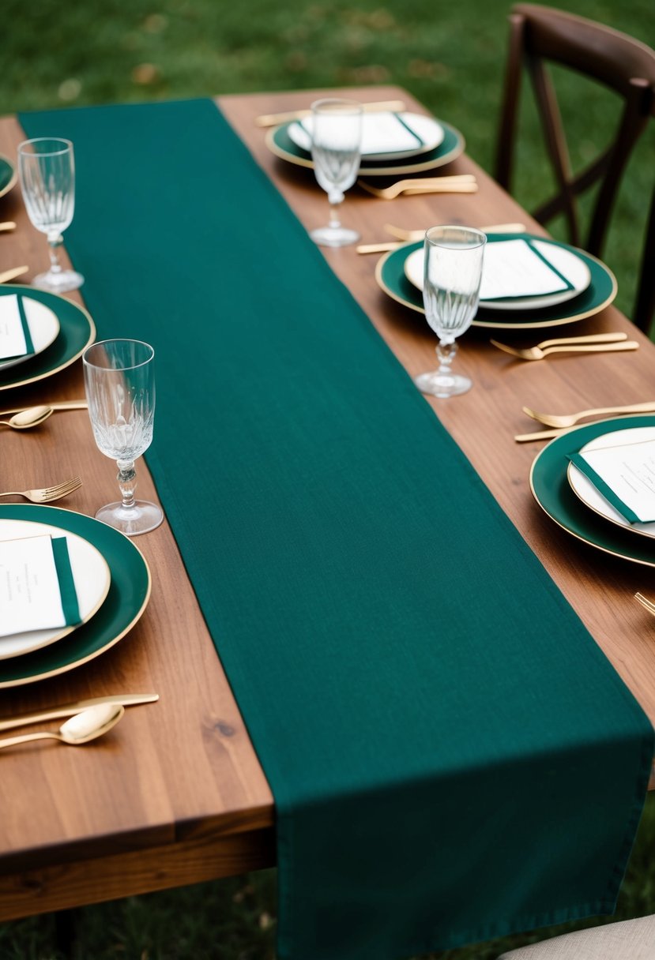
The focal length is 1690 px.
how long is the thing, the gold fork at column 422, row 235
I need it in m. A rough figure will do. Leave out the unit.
0.2

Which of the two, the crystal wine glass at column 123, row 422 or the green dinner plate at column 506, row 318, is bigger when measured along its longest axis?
green dinner plate

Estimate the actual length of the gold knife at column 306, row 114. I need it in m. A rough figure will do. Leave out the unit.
0.2

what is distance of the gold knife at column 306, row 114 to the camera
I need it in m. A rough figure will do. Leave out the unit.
2.4

